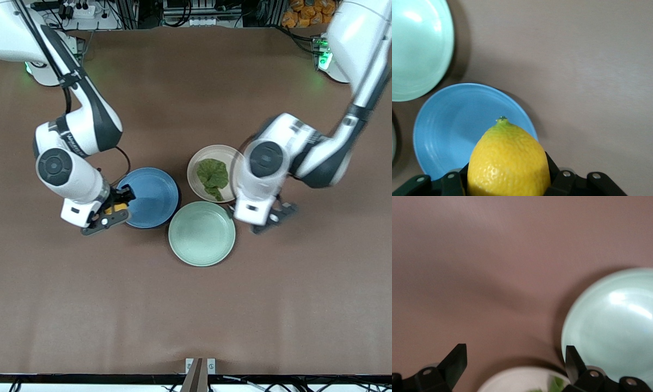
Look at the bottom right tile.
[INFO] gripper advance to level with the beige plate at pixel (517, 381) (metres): 0.094
